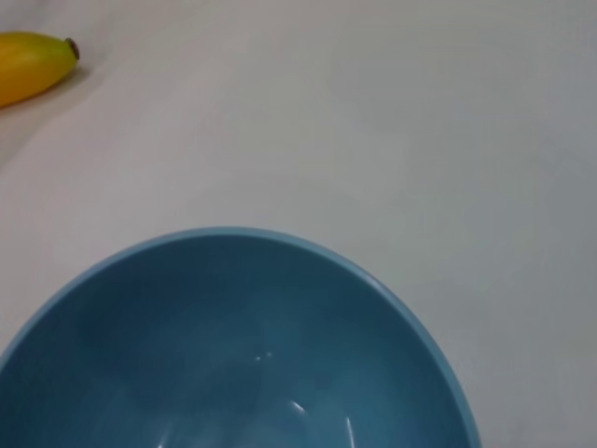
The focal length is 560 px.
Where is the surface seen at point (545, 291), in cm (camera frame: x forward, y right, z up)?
(23.8, 10.0, -2.8)

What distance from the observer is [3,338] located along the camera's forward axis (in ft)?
0.886

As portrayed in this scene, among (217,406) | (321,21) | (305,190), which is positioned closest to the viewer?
(217,406)

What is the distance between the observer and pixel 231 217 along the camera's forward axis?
28.2 centimetres

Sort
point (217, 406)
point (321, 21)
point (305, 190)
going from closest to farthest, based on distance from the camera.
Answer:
point (217, 406)
point (305, 190)
point (321, 21)

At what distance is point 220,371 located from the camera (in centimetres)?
22.6

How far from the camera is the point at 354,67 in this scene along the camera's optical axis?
1.040ft

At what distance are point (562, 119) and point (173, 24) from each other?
0.237 m

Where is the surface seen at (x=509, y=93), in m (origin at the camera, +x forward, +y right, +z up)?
(0.290, 0.104, 0.067)

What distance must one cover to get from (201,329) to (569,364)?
0.472 feet

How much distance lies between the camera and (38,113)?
0.341 metres

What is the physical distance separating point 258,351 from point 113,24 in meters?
0.254

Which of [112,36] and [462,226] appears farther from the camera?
[112,36]

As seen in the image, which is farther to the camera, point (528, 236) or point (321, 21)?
point (321, 21)

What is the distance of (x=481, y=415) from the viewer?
21.9 centimetres

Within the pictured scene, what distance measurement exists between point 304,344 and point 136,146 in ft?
0.531

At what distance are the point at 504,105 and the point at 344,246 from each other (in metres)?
0.111

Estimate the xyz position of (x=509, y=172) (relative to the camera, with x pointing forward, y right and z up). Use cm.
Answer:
(26.8, 9.7, 2.5)

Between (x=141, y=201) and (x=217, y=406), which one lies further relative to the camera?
(x=141, y=201)

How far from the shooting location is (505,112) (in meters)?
0.285

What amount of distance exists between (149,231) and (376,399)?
145 mm

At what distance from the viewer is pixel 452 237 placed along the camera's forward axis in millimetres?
257

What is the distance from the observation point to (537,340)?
0.750 feet
